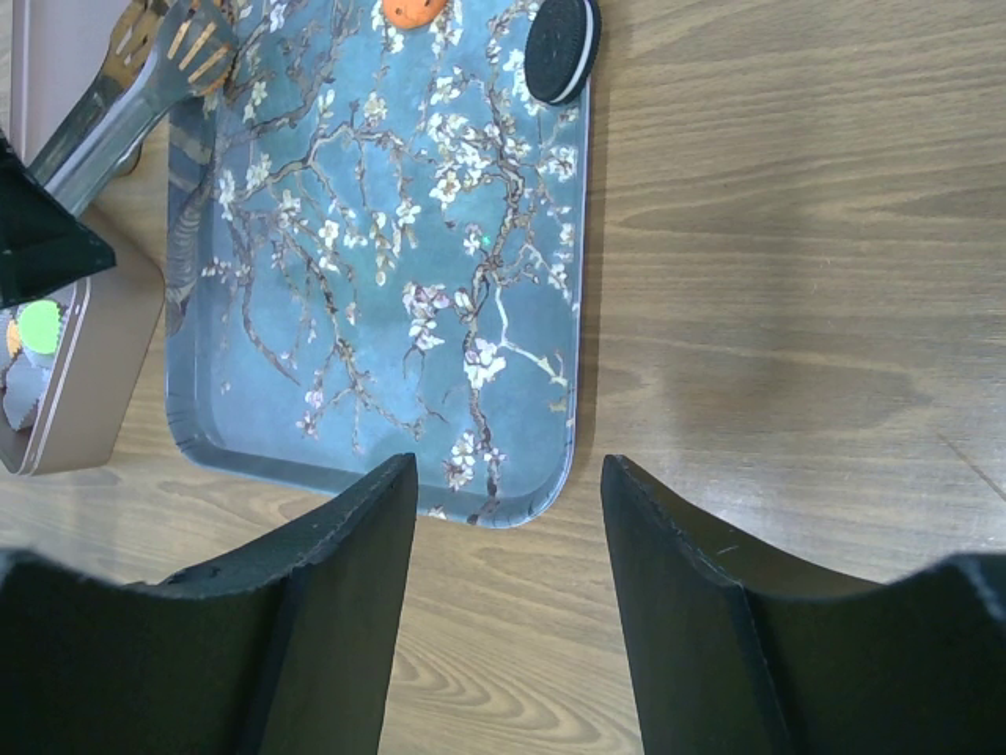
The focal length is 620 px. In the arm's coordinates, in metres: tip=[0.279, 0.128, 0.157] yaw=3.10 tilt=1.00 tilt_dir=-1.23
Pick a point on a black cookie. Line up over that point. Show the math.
Black cookie: pixel (563, 35)
Going straight down, the gripper lands at: (669, 420)
Error right in the image ≈ -0.034 m
Error up in the image ≈ 0.166 m
Image right, in the arm's axes = (cos(yaw), sin(yaw)) = (cos(3.10), sin(3.10)) = (-0.999, 0.042)
Image up, in the arm's axes = (-sin(yaw), cos(yaw)) = (-0.042, -0.999)
Move = error right × image right + error up × image up = -0.034 × (-0.999, 0.042) + 0.166 × (-0.042, -0.999) = (0.027, -0.167) m
Goal = tip + move = (0.279, 0.128) + (0.027, -0.167) = (0.306, -0.039) m
Length of the move = √(0.027² + (-0.167)²) = 0.169 m
Lined up already (within 0.02 m)? 0.169 ≥ 0.02, so no
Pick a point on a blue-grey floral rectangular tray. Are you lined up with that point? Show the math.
Blue-grey floral rectangular tray: pixel (374, 228)
Going straight down, the gripper lands at: (669, 420)
Error right in the image ≈ -0.160 m
Error up in the image ≈ 0.103 m
Image right, in the arm's axes = (cos(yaw), sin(yaw)) = (cos(3.10), sin(3.10)) = (-0.999, 0.042)
Image up, in the arm's axes = (-sin(yaw), cos(yaw)) = (-0.042, -0.999)
Move = error right × image right + error up × image up = -0.160 × (-0.999, 0.042) + 0.103 × (-0.042, -0.999) = (0.156, -0.110) m
Goal = tip + move = (0.279, 0.128) + (0.156, -0.110) = (0.435, 0.018) m
Length of the move = √(0.156² + (-0.110)²) = 0.191 m
Lined up (within 0.02 m)? 0.191 ≥ 0.02, so no
